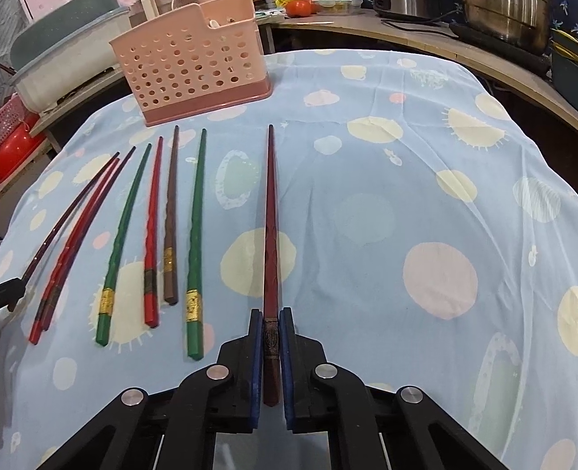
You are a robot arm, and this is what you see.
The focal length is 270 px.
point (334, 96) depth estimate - 29.0 centimetres.
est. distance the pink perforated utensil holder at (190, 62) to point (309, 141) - 18.8 centimetres.
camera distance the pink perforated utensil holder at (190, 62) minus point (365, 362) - 15.6 centimetres.
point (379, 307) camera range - 13.2 centimetres.
